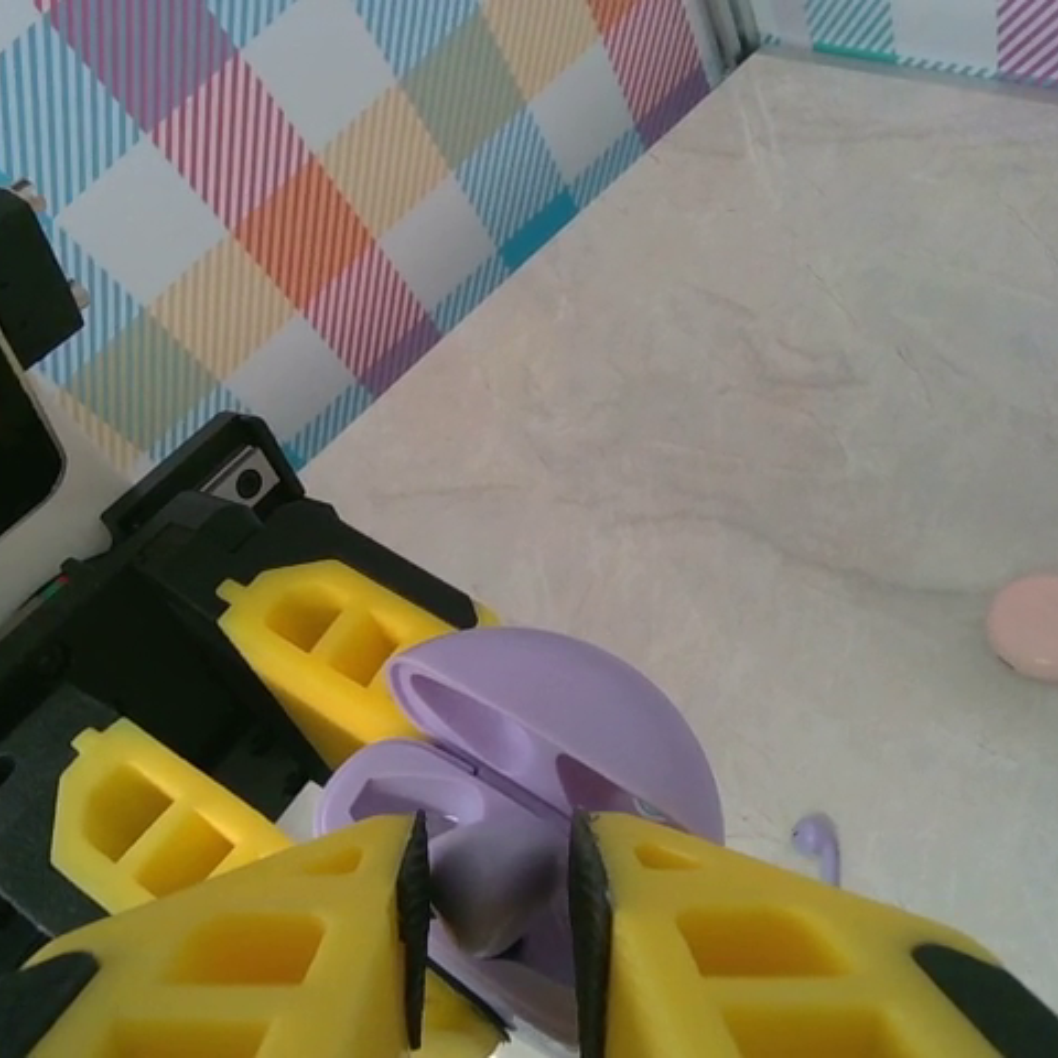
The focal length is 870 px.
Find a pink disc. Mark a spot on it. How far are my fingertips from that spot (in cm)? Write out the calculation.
Where the fingertips would meet: pixel (499, 858), depth ≈ 9.3 cm
Pink disc: pixel (1052, 627), depth ≈ 37.9 cm
Ahead = object depth - fingertip depth = 37.9 - 9.3 = 28.6 cm
Right of the fingertips ≈ 24.9 cm
Down from the fingertips ≈ 0.7 cm
Straight-line distance = sqrt(ahead^2 + right^2 + down^2) = sqrt(28.6^2 + 24.9^2 + 0.7^2) = 37.9 cm
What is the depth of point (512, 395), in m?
0.65
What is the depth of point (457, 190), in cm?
74.0
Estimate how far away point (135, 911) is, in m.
0.07
